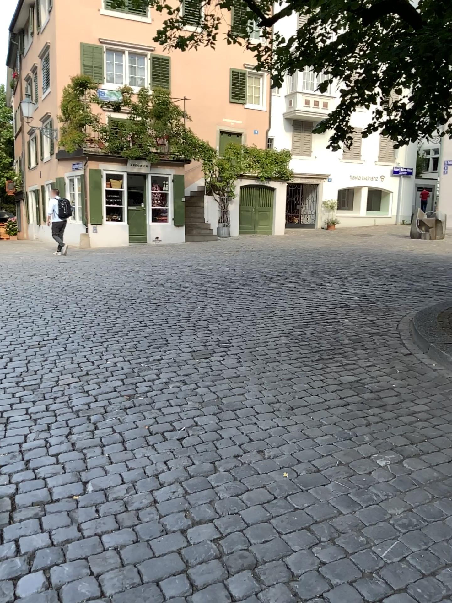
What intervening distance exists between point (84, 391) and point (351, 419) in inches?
78.8

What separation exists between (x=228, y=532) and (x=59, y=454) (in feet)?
3.98

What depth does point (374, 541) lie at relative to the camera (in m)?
2.15

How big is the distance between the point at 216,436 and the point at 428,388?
1.83 metres

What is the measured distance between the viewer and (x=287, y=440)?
120 inches

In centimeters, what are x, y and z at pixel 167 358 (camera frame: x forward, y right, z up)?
(461, -55, -54)

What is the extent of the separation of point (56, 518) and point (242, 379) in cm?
201

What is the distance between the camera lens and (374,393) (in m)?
3.81

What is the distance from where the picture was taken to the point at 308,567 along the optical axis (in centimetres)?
199

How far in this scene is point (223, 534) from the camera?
86.7 inches

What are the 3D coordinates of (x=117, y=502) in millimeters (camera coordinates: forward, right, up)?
(2455, -537, -992)

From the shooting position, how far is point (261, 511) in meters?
2.36

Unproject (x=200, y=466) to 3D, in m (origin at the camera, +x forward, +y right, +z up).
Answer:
(2.76, -0.15, -0.92)

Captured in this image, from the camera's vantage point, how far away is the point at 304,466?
275cm

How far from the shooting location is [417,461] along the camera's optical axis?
2.79 m

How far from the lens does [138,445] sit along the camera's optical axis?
3.01m
